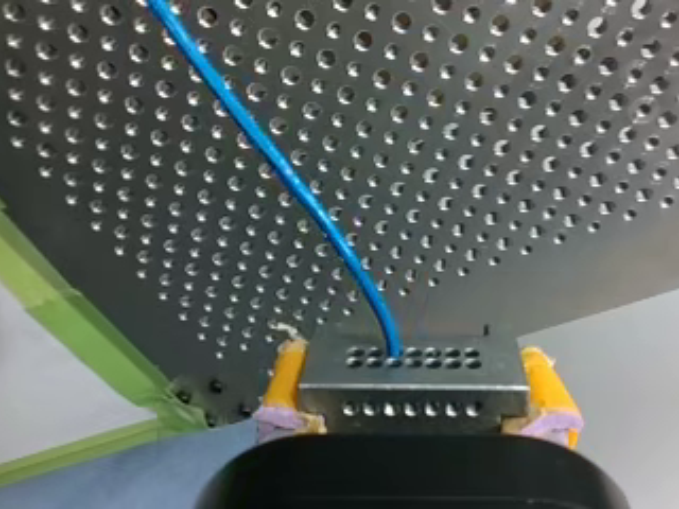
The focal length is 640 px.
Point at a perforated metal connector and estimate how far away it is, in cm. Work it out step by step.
Location: (410, 393)
Edge pixels: (302, 375), (525, 375)
Size in the image = 525 − 302 = 223 px
Physical size ≈ 4.0 cm
Depth = focal length × physical size ÷ size in the image = 640 × 4.0 ÷ 223 = 11.5 cm
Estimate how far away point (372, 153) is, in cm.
33.9
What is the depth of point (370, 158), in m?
0.34
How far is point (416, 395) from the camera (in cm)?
11.2
